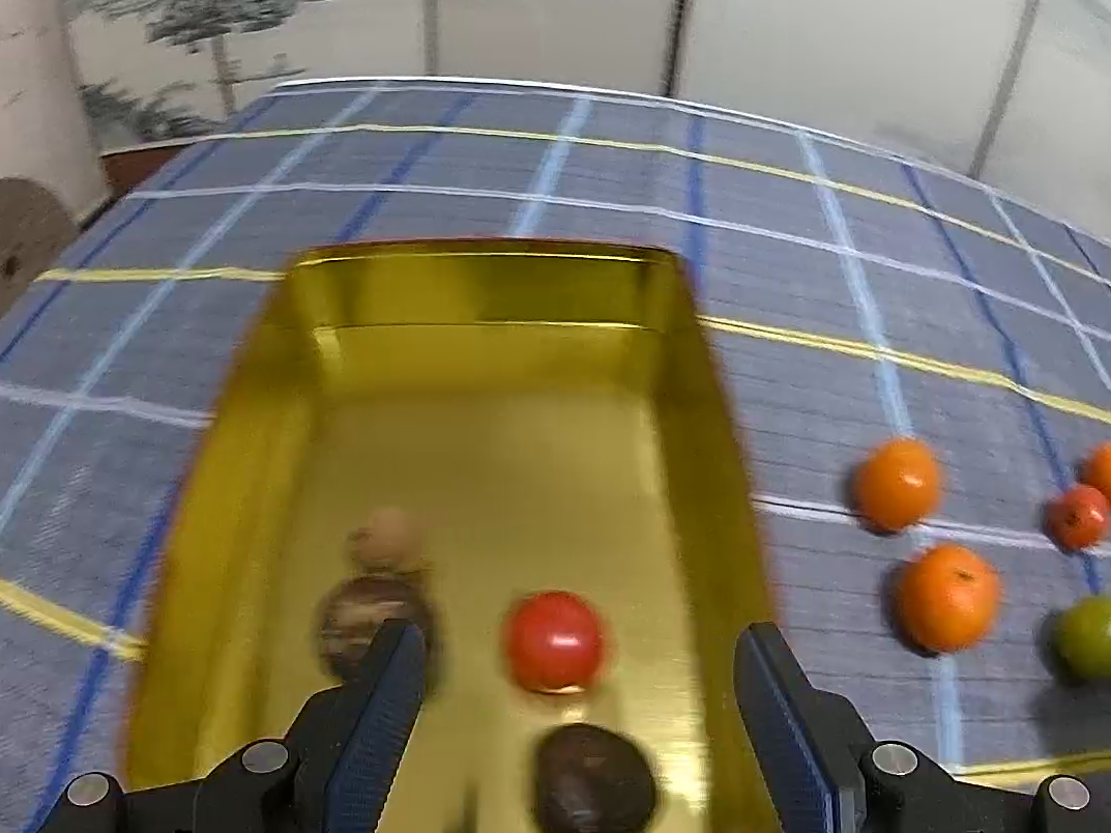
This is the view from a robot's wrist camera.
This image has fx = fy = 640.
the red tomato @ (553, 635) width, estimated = 29 millimeters
